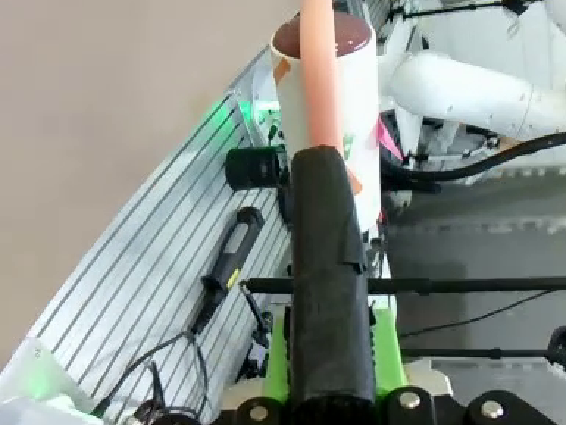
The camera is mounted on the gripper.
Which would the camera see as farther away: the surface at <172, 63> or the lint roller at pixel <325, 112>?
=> The surface at <172, 63> is further away.
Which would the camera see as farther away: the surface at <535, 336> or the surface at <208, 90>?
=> The surface at <535, 336> is further away.
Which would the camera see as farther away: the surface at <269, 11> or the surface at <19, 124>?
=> The surface at <269, 11> is further away.
